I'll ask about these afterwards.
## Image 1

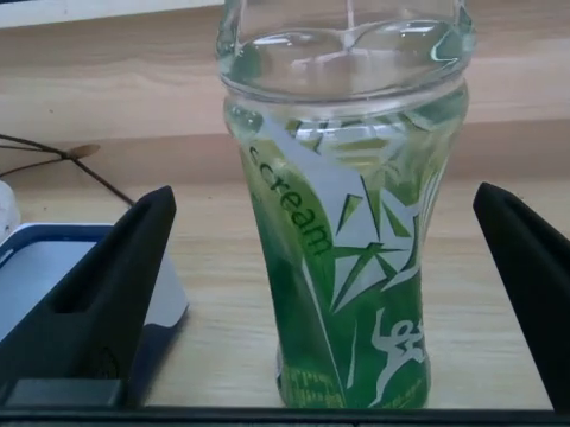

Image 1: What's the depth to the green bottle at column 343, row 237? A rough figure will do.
103 millimeters
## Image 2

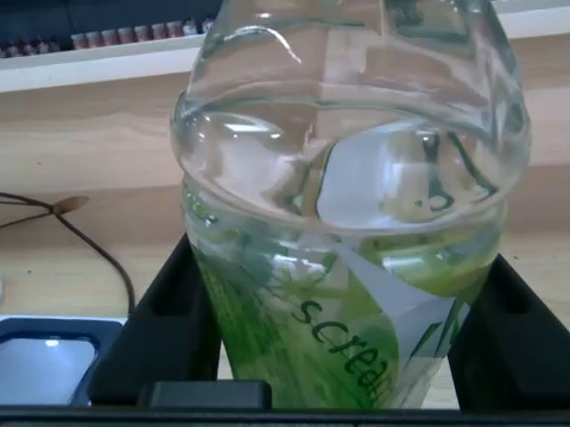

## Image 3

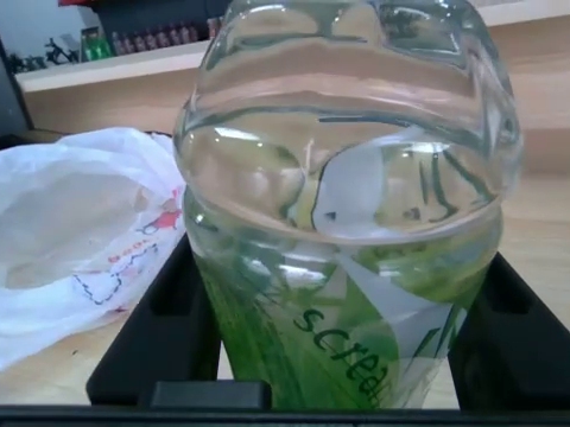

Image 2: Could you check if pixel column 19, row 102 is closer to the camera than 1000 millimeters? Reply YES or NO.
YES
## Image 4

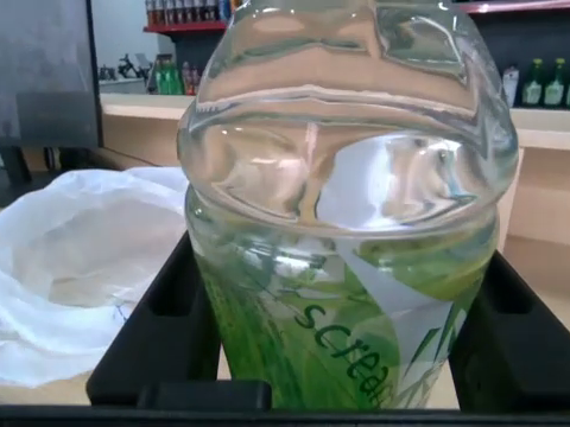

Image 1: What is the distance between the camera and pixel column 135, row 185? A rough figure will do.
439 millimeters
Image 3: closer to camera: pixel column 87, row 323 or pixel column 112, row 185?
pixel column 87, row 323
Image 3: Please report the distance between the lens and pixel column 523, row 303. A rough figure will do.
82 millimeters
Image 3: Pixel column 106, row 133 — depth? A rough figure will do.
534 millimeters
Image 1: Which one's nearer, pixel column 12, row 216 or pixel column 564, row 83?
pixel column 12, row 216
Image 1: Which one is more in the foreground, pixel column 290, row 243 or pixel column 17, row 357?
pixel column 17, row 357
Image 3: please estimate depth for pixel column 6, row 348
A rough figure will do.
338 millimeters
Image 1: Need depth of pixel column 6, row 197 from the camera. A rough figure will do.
368 millimeters
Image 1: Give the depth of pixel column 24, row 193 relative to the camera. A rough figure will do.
456 millimeters
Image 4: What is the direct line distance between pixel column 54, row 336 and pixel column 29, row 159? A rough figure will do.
731 millimeters
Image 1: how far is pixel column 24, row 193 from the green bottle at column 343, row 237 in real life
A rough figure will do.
474 millimeters
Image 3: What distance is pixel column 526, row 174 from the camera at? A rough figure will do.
444 millimeters
